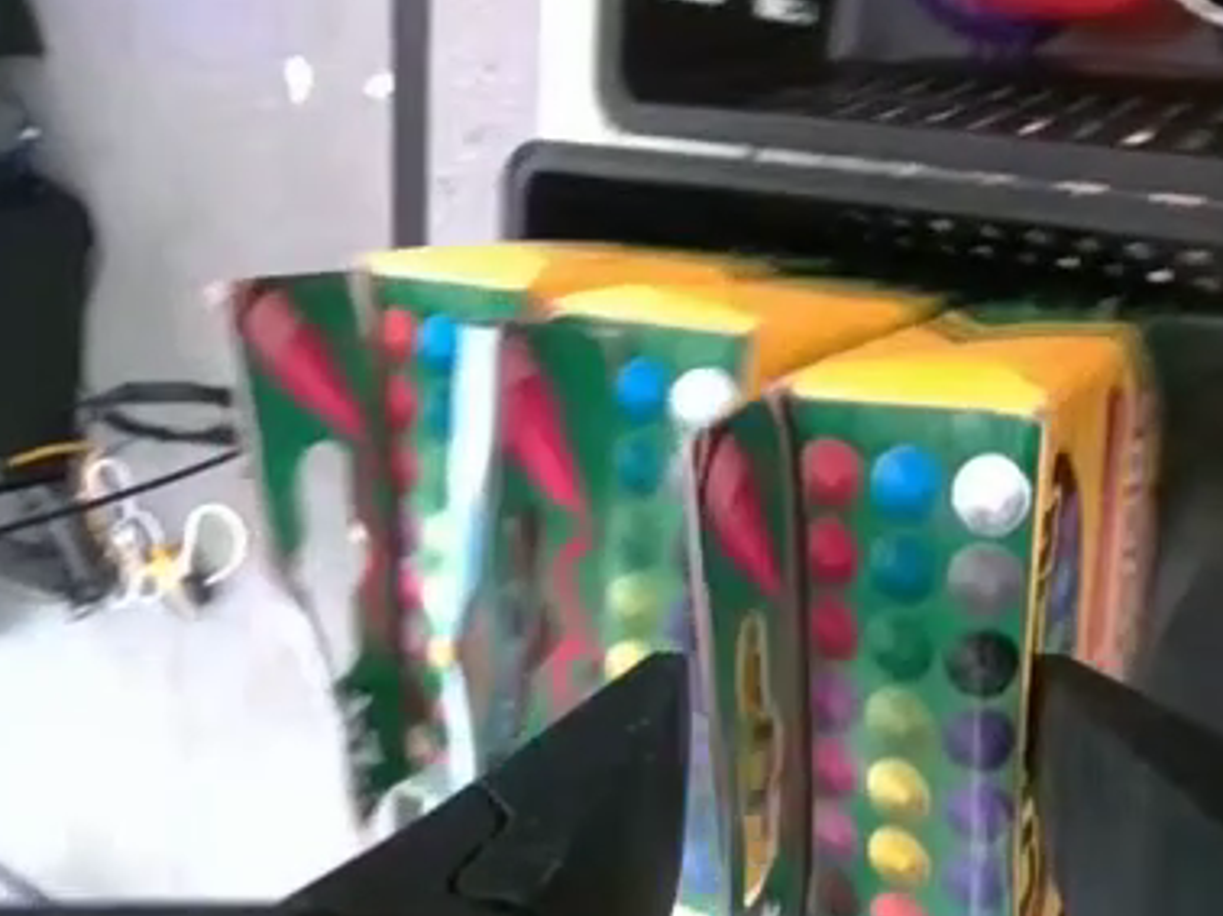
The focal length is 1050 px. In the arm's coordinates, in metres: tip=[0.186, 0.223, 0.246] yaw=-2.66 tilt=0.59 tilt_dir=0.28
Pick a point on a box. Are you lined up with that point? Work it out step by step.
Box: at (972, 425)
Where the gripper would land: (866, 710)
Error right in the image ≈ 0.010 m
Error up in the image ≈ 0.031 m
Image right, in the arm's axes = (cos(yaw), sin(yaw)) = (cos(-2.66), sin(-2.66)) = (-0.886, -0.463)
Image up, in the arm's axes = (-sin(yaw), cos(yaw)) = (0.463, -0.886)
Move = error right × image right + error up × image up = 0.010 × (-0.886, -0.463) + 0.031 × (0.463, -0.886) = (0.005, -0.032) m
New position = tip + move = (0.186, 0.223) + (0.005, -0.032) = (0.191, 0.191) m
Distance to move = √(0.005² + (-0.032)²) = 0.032 m
Lined up (within 0.02 m)? 0.032 ≥ 0.02, so no
